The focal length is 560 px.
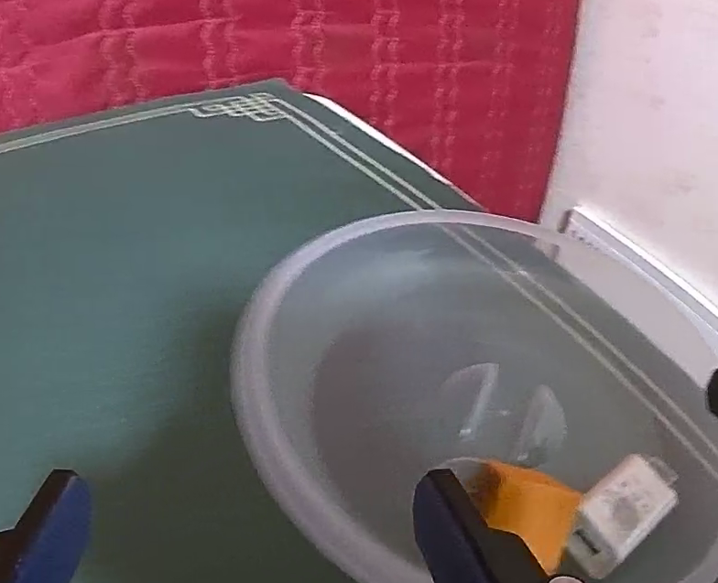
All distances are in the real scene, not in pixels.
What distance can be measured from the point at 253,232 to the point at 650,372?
239mm

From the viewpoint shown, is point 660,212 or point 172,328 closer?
point 172,328

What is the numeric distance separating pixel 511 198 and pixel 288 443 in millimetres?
789

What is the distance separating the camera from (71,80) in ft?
1.459

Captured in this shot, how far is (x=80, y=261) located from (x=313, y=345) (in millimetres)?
149

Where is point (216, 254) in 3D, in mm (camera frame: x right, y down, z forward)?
(-79, -21, 308)

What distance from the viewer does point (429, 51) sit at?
2.129ft

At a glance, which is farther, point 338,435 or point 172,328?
point 172,328

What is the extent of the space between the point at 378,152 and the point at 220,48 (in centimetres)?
21.1

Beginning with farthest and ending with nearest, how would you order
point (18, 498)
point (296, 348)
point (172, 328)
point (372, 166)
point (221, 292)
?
point (372, 166) → point (221, 292) → point (172, 328) → point (296, 348) → point (18, 498)

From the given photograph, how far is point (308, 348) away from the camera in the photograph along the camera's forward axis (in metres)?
0.236

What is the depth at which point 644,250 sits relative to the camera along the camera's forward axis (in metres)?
0.827

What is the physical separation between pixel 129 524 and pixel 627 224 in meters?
0.870

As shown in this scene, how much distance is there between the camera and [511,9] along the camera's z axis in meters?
0.681

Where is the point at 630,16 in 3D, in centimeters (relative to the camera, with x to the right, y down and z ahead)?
(42.5, -41.1, 71.0)

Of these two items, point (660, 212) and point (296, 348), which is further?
point (660, 212)

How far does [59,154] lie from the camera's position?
391 mm

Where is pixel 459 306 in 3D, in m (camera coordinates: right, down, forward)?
(0.052, 0.007, 0.288)

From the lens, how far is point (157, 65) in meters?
0.487

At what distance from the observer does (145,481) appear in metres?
0.188

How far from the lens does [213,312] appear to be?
268 mm

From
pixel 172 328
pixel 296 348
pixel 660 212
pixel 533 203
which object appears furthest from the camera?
pixel 533 203

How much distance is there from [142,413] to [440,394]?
12.7 cm
